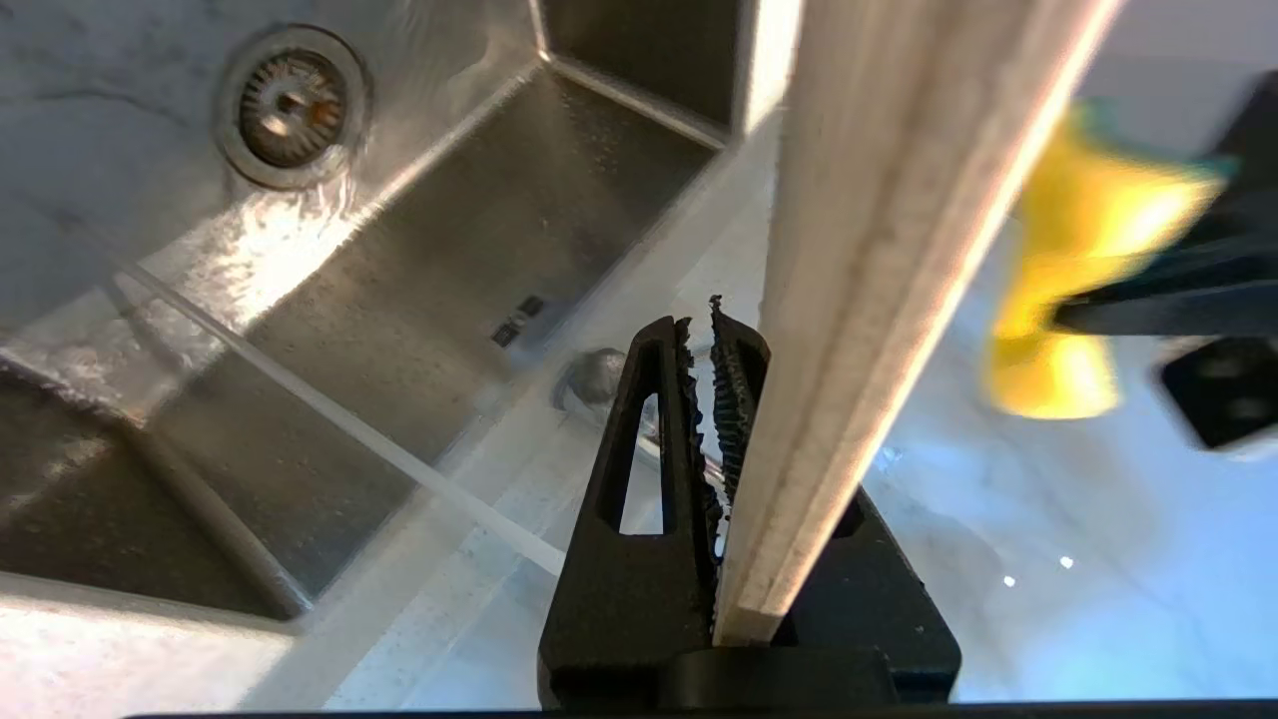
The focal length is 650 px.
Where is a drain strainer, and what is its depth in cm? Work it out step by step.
Position in the image: (295, 93)
Opposite edges: (221, 93), (363, 121)
Size in the image = sqrt((363 - 221)^2 + (121 - 93)^2) = 145 px
Real size ≈ 10.0 cm
Depth = focal length * real size / size in the image = 650 * 10.0 / 145 = 44.8 cm
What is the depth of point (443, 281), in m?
0.518
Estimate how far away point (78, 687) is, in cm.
27.1
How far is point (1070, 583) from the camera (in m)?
0.493
